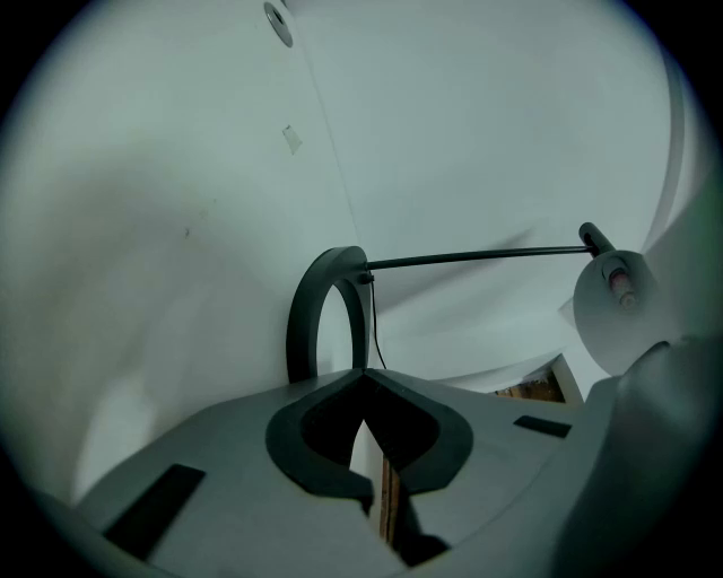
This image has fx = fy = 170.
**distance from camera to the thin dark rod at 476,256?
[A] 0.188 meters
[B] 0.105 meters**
[A] 0.188 meters

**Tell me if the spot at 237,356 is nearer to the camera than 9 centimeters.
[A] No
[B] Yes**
[B] Yes

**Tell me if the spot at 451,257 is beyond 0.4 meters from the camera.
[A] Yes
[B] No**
[B] No

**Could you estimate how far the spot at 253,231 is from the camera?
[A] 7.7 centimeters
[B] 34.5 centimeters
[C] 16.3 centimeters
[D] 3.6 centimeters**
[A] 7.7 centimeters

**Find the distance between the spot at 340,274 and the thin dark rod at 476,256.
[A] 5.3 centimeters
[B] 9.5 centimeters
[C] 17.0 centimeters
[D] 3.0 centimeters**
[C] 17.0 centimeters

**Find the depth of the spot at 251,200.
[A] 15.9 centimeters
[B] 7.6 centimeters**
[B] 7.6 centimeters

